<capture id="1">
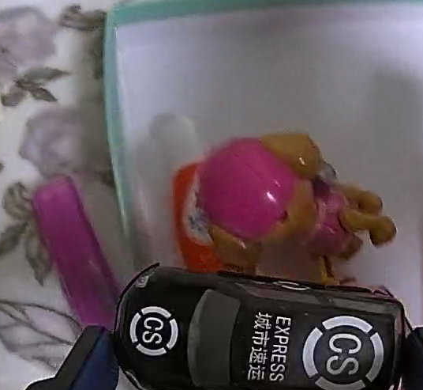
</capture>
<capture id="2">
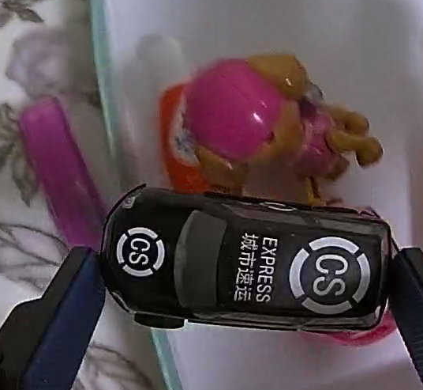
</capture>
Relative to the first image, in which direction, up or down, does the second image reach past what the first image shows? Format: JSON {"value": "down"}
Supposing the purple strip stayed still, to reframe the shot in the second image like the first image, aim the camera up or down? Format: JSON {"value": "up"}
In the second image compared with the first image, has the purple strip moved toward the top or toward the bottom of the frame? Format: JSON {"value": "toward the top"}
